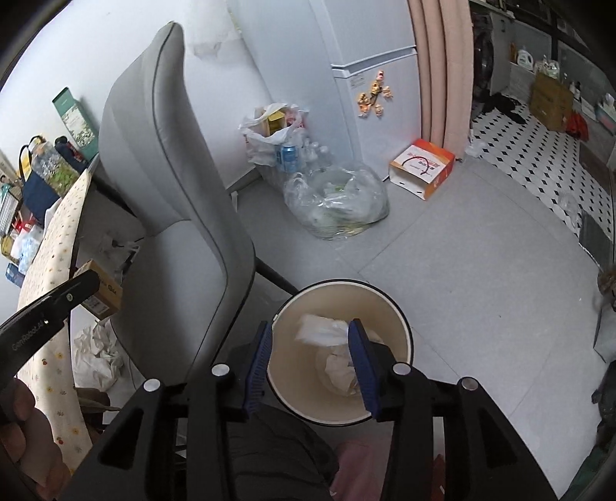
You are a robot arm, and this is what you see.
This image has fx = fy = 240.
Operator: Report the depth value at pixel (181, 253).
Robot: About 51.6 cm.
Operator: Along the viewing direction, how far away is pixel (481, 280)?
Robot: About 67.6 cm.
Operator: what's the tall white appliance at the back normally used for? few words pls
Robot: Keeping food cold
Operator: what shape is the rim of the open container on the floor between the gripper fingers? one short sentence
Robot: Its rim is round.
Operator: Estimate how far from the lens the bin at (341, 353) is.
Robot: About 54.0 cm.
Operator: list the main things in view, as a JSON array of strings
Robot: ["grey chair", "round bin", "refrigerator", "plastic bags", "orange and white box", "curtain", "table with spotted cover", "small cardboard box", "black gripper"]
